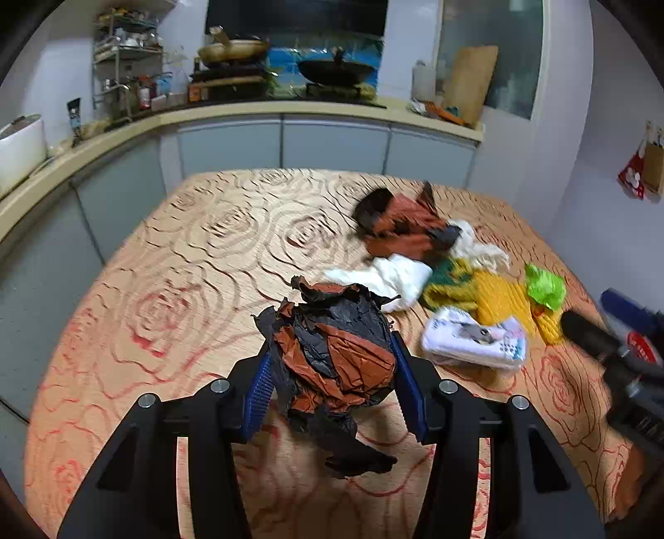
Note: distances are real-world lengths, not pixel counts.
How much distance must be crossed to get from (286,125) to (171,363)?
2.568ft

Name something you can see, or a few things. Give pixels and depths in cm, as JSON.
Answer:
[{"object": "yellow-green cloth", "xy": [452, 295], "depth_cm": 18.9}, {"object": "green wrapper", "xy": [545, 285], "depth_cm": 18.5}, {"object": "rose-patterned table", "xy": [174, 265], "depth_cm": 21.9}, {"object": "crumpled brown-and-black paper wad", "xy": [336, 356], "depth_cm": 9.4}, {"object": "white printed packet", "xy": [473, 341], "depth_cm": 14.1}]

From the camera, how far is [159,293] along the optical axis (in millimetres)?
191

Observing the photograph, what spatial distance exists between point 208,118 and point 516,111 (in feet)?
3.388

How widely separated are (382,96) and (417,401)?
1.460m

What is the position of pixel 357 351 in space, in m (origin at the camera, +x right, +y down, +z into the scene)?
(0.010, 0.029, 0.094)

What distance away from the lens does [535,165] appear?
58.7 centimetres

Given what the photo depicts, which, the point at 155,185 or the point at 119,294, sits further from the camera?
the point at 155,185

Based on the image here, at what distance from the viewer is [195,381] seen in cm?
13.9

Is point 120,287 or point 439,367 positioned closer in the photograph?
point 439,367

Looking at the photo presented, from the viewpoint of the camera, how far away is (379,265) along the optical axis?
0.641 feet

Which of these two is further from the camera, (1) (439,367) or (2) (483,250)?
(2) (483,250)

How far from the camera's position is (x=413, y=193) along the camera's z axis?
39.7 centimetres

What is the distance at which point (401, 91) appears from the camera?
1087 mm

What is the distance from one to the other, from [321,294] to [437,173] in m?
0.970

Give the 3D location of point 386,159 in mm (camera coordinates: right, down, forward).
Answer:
(194, -413, 829)

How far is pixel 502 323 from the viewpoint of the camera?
0.149m

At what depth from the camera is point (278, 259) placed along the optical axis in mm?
239
